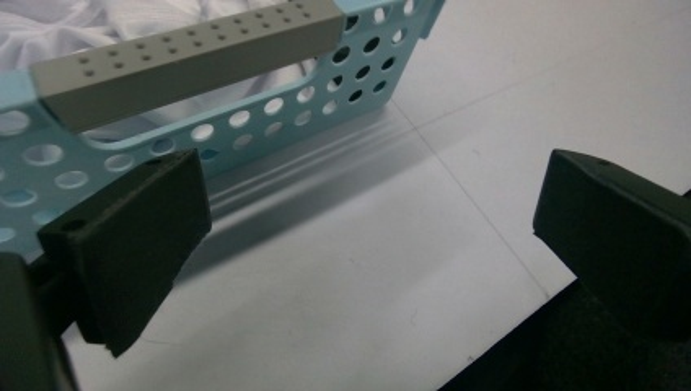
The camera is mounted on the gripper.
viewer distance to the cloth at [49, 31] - 138 mm.
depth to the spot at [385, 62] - 166 mm.
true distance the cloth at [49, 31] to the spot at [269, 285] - 133 mm.
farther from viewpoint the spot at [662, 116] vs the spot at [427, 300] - The spot at [662, 116].
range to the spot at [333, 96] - 161 mm.
